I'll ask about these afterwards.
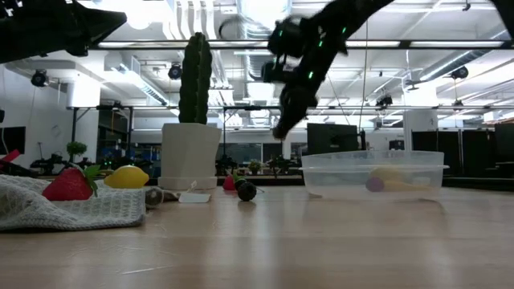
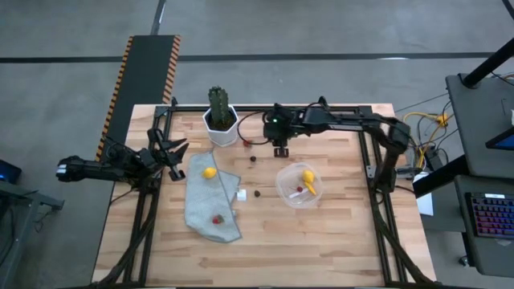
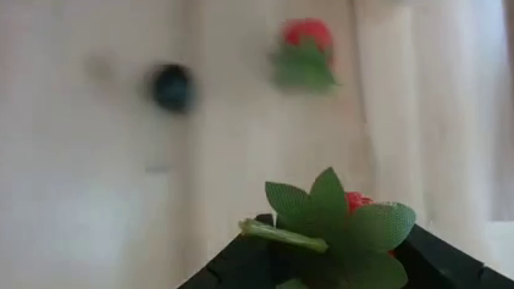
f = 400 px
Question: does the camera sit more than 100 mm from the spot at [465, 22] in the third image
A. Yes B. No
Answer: A. Yes

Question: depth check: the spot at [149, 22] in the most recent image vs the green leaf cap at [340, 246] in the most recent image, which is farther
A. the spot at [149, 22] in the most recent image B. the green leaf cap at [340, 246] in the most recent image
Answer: A. the spot at [149, 22] in the most recent image

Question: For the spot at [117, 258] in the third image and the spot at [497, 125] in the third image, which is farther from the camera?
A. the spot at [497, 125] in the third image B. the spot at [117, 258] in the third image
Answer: A. the spot at [497, 125] in the third image

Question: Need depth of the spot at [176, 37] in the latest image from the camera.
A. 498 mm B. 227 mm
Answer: B. 227 mm

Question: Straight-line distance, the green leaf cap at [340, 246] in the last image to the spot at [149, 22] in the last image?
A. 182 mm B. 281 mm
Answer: A. 182 mm

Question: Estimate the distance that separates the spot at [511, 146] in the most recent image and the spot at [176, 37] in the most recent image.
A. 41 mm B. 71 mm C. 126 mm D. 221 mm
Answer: D. 221 mm

